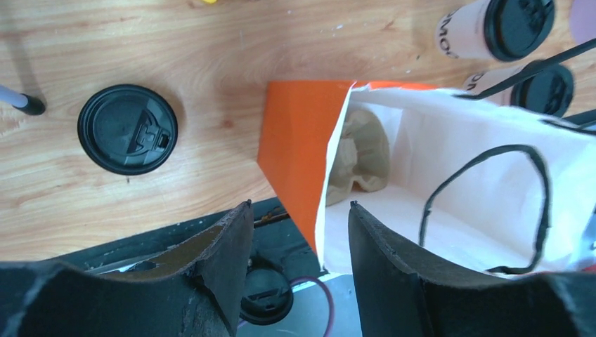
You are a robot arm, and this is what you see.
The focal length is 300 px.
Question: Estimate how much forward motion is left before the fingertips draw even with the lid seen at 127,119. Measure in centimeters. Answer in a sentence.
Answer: Measured along the approach axis, the fingertips are short of the lid seen at 127,119 by 16.1 cm.

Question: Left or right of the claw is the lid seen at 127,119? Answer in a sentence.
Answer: From the hand's current position, the lid seen at 127,119 is to the left.

